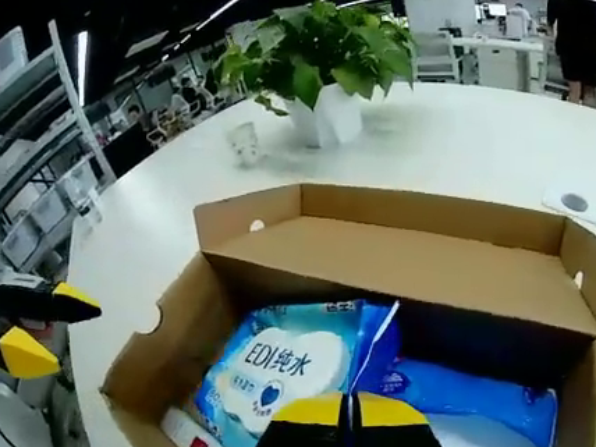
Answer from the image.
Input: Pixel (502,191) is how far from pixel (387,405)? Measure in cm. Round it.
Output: The distance is about 35 centimeters.
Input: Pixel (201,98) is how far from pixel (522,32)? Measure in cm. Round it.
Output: The distance is about 565 centimeters.
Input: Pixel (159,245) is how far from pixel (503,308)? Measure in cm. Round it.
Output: The distance is about 52 centimeters.
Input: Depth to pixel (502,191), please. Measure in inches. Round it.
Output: It's about 12 inches away.
